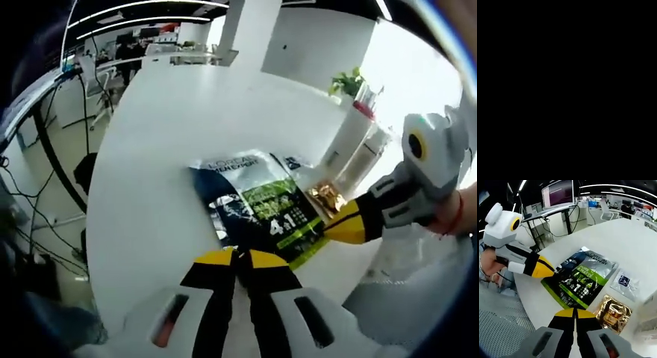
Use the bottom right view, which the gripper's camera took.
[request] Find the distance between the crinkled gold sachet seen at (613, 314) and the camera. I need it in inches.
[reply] 3.8 inches.
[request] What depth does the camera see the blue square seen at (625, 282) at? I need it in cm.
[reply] 12.9 centimetres.
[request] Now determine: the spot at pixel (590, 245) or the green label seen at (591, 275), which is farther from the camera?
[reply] The spot at pixel (590, 245).
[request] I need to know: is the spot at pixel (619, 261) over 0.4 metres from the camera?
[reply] Nope.
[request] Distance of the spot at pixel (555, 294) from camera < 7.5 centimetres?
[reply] Nope.
